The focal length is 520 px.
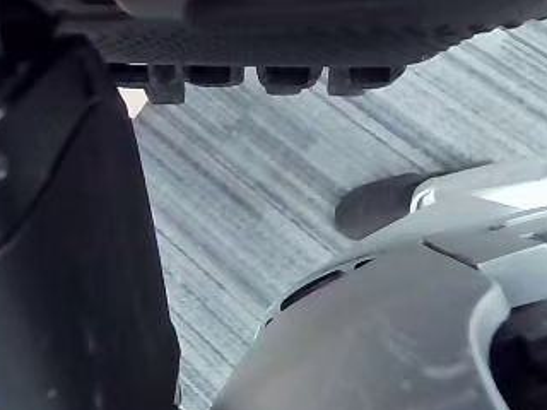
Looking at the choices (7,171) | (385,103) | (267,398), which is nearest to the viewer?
(7,171)

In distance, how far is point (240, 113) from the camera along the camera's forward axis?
24.35 inches

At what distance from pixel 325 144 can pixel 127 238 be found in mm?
546

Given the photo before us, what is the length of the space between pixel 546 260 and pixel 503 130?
47.6 centimetres

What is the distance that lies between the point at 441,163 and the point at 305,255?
0.595ft

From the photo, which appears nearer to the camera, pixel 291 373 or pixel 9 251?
pixel 9 251

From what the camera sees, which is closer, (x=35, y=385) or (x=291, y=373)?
(x=35, y=385)

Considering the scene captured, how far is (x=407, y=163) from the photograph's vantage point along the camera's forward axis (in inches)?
23.53

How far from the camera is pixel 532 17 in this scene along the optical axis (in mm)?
68

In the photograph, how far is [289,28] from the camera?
0.209 ft

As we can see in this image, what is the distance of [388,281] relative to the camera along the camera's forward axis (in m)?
0.119

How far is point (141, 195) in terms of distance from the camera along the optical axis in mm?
79

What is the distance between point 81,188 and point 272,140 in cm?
55.9

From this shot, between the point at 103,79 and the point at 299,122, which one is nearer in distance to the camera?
the point at 103,79

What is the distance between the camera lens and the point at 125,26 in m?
0.064

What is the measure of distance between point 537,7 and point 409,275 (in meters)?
0.069

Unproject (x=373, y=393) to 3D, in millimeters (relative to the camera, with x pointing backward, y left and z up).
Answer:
(-85, -16, -30)

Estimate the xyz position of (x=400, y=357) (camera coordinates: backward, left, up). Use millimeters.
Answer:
(-89, -21, -25)

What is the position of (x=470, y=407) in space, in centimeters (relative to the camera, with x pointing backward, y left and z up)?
(-7.7, -2.8, -2.9)

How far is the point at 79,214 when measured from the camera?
59 mm

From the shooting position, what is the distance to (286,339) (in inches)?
4.27

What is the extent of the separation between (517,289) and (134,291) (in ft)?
0.372

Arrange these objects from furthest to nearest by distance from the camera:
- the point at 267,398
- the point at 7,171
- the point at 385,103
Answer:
the point at 385,103 > the point at 267,398 > the point at 7,171
